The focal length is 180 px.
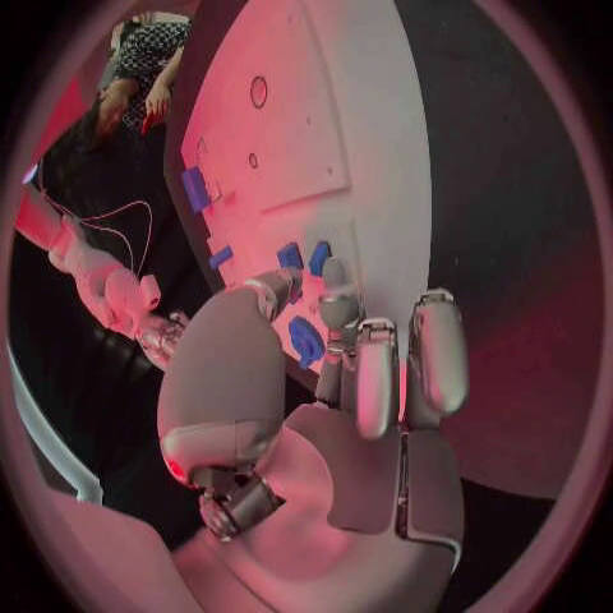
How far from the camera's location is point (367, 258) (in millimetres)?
122

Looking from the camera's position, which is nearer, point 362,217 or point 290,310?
point 362,217

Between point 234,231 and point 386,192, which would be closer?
point 386,192

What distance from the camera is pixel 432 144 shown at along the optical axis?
0.198ft

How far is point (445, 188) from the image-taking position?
2.65 inches

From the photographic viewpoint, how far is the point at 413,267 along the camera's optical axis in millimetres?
101

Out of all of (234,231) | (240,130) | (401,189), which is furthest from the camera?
(234,231)

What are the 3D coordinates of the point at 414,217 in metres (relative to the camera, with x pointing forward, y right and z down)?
(0.086, 0.063, -0.042)

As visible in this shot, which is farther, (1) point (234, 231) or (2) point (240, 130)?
(1) point (234, 231)

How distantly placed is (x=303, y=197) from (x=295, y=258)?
4.6 centimetres

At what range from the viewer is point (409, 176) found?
0.077 meters

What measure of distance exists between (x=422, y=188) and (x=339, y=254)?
0.071 meters

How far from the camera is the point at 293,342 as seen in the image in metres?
0.253

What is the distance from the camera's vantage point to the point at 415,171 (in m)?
0.073

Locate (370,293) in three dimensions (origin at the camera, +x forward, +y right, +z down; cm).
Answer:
(13.4, 5.0, -0.9)

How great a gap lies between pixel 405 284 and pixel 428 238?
0.105 ft

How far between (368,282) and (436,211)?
0.066m

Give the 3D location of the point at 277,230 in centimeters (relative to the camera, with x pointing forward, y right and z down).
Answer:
(16.8, -3.1, -6.2)

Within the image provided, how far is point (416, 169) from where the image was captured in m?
0.072

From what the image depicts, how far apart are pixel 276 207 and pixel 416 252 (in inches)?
4.95

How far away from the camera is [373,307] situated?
14.0 centimetres

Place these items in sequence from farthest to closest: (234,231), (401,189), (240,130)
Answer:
(234,231) → (240,130) → (401,189)

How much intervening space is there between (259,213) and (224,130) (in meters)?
0.087
